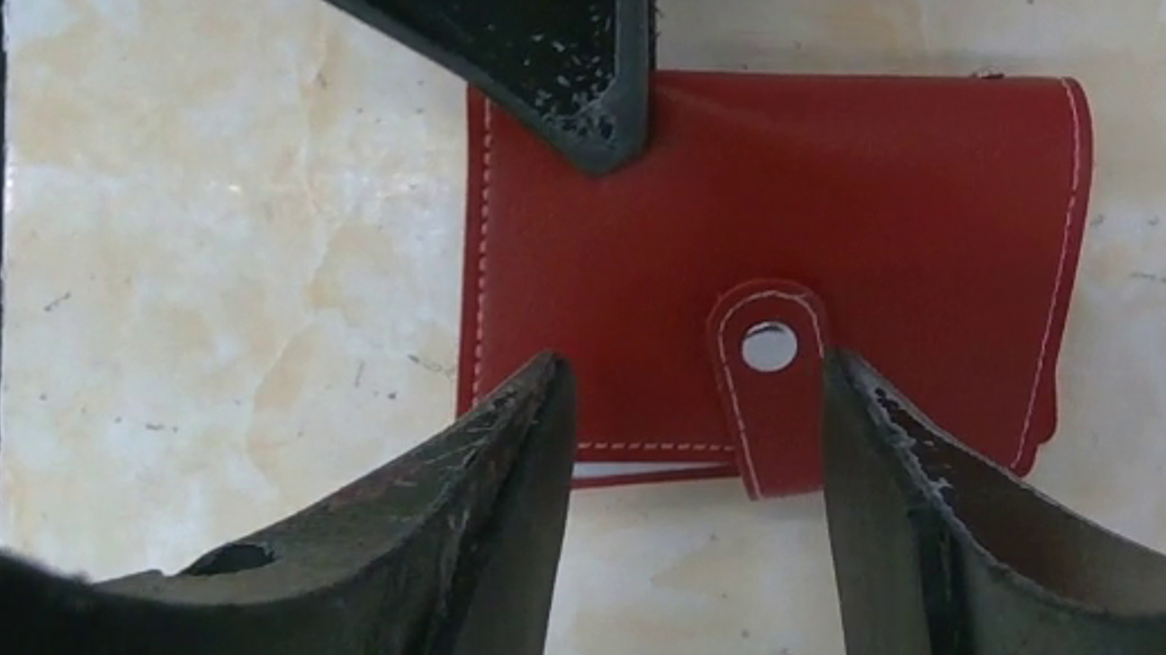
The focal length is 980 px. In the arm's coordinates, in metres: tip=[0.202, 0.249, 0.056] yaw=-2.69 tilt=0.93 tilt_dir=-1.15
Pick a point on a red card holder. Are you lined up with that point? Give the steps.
Red card holder: pixel (842, 210)
Where the gripper would land, going straight down: (691, 364)
Offset right in the image ~ 0.025 m
Offset up in the image ~ 0.026 m
Image right, in the arm's axes = (cos(yaw), sin(yaw)) = (cos(-2.69), sin(-2.69)) = (-0.900, -0.436)
Image up, in the arm's axes = (-sin(yaw), cos(yaw)) = (0.436, -0.900)
Move = offset right * image right + offset up * image up = 0.025 * (-0.900, -0.436) + 0.026 * (0.436, -0.900) = (-0.011, -0.034) m
Goal = tip + move = (0.202, 0.249) + (-0.011, -0.034) = (0.191, 0.215) m
Distance to move = sqrt((-0.011)**2 + (-0.034)**2) = 0.036 m
Lined up (within 0.02 m)? 0.036 >= 0.02, so no
